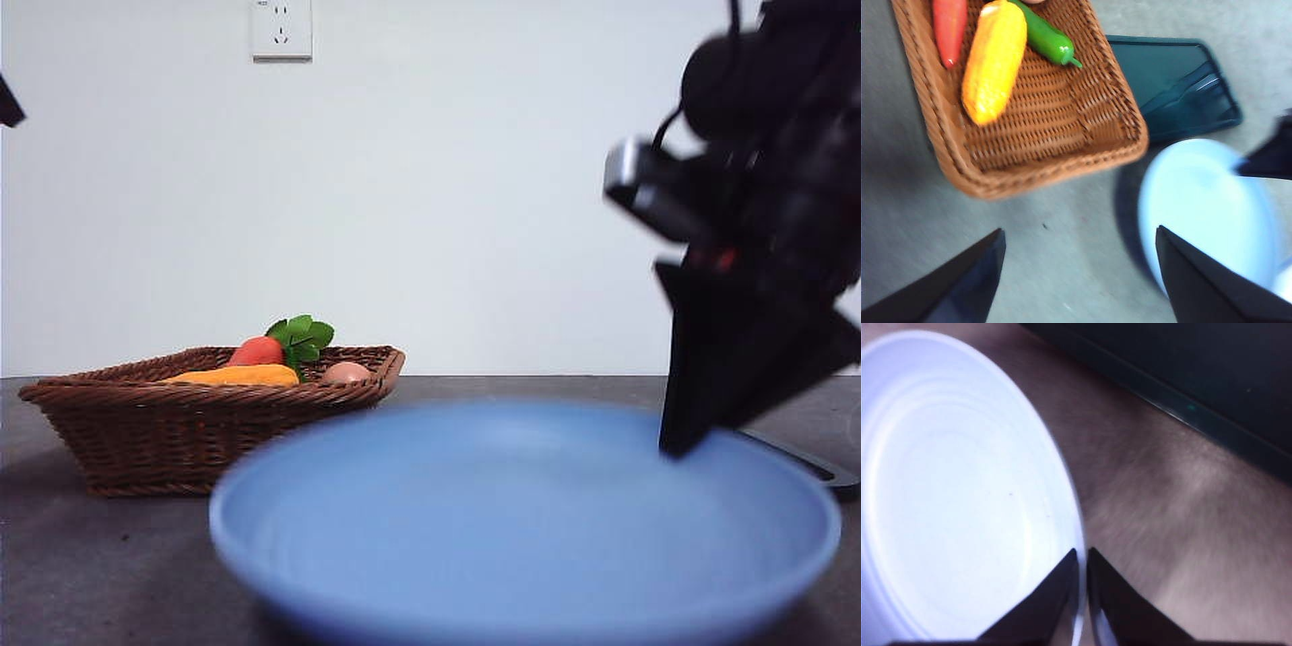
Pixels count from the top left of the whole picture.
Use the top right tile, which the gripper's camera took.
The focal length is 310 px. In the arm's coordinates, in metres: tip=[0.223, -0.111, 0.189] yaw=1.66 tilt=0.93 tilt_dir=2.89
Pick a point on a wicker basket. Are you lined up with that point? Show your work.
Wicker basket: pixel (1044, 169)
Going straight down, the gripper lands at: (1002, 285)
Offset right in the picture ~ 0.011 m
Offset up in the picture ~ 0.080 m
Picture right, in the arm's axes = (cos(yaw), sin(yaw)) = (cos(1.66), sin(1.66)) = (-0.089, 0.996)
Picture up, in the arm's axes = (-sin(yaw), cos(yaw)) = (-0.996, -0.089)
Move = offset right * picture right + offset up * picture up = 0.011 * (-0.089, 0.996) + 0.080 * (-0.996, -0.089) = (-0.081, 0.004) m
Goal = tip + move = (0.223, -0.111) + (-0.081, 0.004) = (0.142, -0.107) m
Distance to move = sqrt((-0.081)**2 + 0.004**2) = 0.081 m
Lined up (within 0.02 m)? 0.081 >= 0.02, so no
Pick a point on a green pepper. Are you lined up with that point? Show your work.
Green pepper: pixel (1046, 37)
Going straight down, the gripper lands at: (1002, 285)
Offset right in the picture ~ 0.008 m
Offset up in the picture ~ 0.244 m
Picture right, in the arm's axes = (cos(yaw), sin(yaw)) = (cos(1.66), sin(1.66)) = (-0.089, 0.996)
Picture up, in the arm's axes = (-sin(yaw), cos(yaw)) = (-0.996, -0.089)
Move = offset right * picture right + offset up * picture up = 0.008 * (-0.089, 0.996) + 0.244 * (-0.996, -0.089) = (-0.244, -0.014) m
Goal = tip + move = (0.223, -0.111) + (-0.244, -0.014) = (-0.021, -0.125) m
Distance to move = sqrt((-0.244)**2 + (-0.014)**2) = 0.244 m
Lined up (within 0.02 m)? 0.244 >= 0.02, so no
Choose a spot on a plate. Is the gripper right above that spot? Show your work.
Plate: pixel (1204, 203)
Going straight down, the gripper lands at: (1002, 285)
Offset right in the picture ~ 0.248 m
Offset up in the picture ~ 0.109 m
Picture right, in the arm's axes = (cos(yaw), sin(yaw)) = (cos(1.66), sin(1.66)) = (-0.089, 0.996)
Picture up, in the arm's axes = (-sin(yaw), cos(yaw)) = (-0.996, -0.089)
Move = offset right * picture right + offset up * picture up = 0.248 * (-0.089, 0.996) + 0.109 * (-0.996, -0.089) = (-0.131, 0.237) m
Goal = tip + move = (0.223, -0.111) + (-0.131, 0.237) = (0.092, 0.126) m
Distance to move = sqrt((-0.131)**2 + 0.237**2) = 0.271 m
Lined up (within 0.02 m)? 0.271 >= 0.02, so no
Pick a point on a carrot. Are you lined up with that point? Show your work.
Carrot: pixel (949, 27)
Going straight down, the gripper lands at: (1002, 285)
Offset right in the picture ~ -0.085 m
Offset up in the picture ~ 0.216 m
Picture right, in the arm's axes = (cos(yaw), sin(yaw)) = (cos(1.66), sin(1.66)) = (-0.089, 0.996)
Picture up, in the arm's axes = (-sin(yaw), cos(yaw)) = (-0.996, -0.089)
Move = offset right * picture right + offset up * picture up = -0.085 * (-0.089, 0.996) + 0.216 * (-0.996, -0.089) = (-0.208, -0.104) m
Goal = tip + move = (0.223, -0.111) + (-0.208, -0.104) = (0.015, -0.215) m
Distance to move = sqrt((-0.208)**2 + (-0.104)**2) = 0.233 m
Lined up (within 0.02 m)? 0.233 >= 0.02, so no
